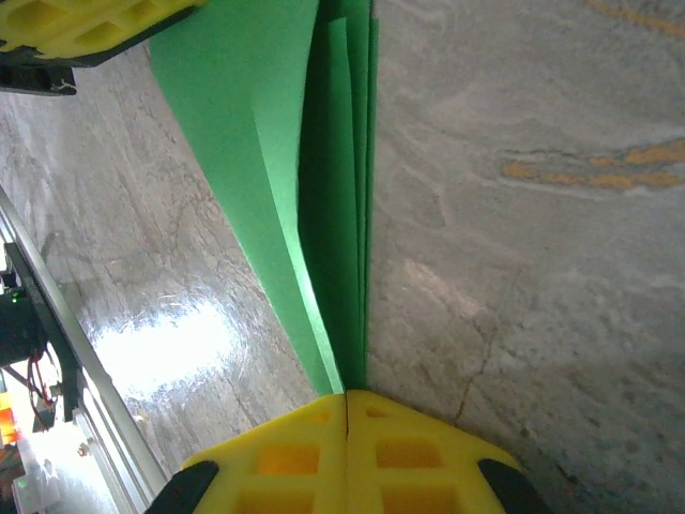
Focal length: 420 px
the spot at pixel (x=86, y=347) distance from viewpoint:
0.29 m
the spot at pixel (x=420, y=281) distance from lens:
0.08 m
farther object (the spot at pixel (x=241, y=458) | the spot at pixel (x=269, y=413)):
the spot at pixel (x=269, y=413)
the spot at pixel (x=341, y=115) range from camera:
0.08 m
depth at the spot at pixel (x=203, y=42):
0.11 m
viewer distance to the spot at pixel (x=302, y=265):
0.10 m
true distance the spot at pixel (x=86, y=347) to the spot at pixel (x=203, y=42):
0.26 m
